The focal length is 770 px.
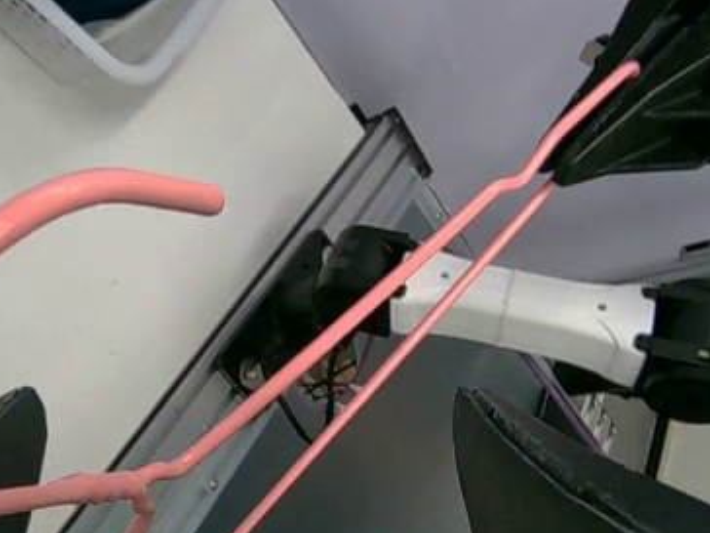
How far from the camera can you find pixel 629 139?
298 mm

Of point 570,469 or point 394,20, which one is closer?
point 570,469

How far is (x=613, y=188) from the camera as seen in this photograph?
2.812ft

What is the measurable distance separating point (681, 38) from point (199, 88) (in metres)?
0.532

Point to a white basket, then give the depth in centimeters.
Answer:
[184,6], 63.9 centimeters

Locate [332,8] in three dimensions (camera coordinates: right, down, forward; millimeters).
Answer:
(-27, -287, 878)

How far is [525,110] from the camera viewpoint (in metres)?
0.867

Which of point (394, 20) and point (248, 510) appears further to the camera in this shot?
point (394, 20)

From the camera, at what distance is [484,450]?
131 millimetres

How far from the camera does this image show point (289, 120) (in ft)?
2.681

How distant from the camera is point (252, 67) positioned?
797 millimetres

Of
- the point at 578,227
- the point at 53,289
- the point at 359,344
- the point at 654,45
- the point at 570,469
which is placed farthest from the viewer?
the point at 578,227

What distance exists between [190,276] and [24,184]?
0.534 ft

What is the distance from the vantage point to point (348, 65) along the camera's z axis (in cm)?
91.9

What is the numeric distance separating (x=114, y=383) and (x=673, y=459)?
9.000ft

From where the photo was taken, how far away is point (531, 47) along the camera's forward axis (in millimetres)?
819

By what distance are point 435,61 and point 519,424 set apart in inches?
31.33

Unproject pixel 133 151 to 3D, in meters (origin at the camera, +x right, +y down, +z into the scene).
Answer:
(-0.194, -0.100, 0.662)
